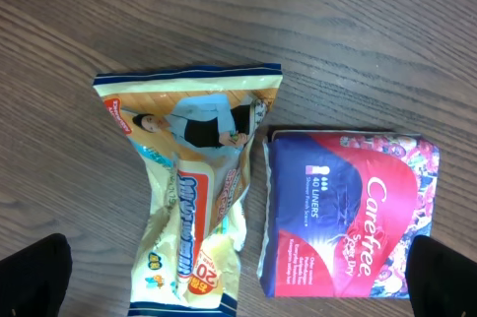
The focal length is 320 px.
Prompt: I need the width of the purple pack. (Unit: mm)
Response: 120

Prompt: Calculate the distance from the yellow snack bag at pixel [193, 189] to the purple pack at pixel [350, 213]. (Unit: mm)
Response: 115

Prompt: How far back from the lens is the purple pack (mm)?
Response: 231

